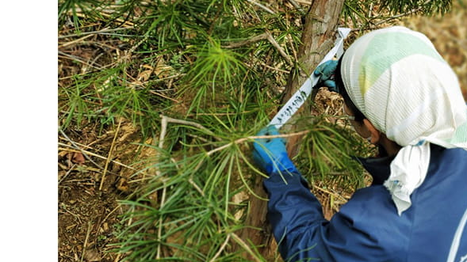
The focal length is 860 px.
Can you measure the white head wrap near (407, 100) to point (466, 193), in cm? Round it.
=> 25 cm.
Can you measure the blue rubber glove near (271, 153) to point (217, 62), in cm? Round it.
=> 20 cm.
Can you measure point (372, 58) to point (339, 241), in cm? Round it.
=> 34 cm.
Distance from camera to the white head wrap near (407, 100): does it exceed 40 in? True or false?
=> True.
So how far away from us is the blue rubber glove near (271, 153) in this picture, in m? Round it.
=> 1.64 m.
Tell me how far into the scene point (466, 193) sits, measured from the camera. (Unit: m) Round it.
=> 1.71 m.
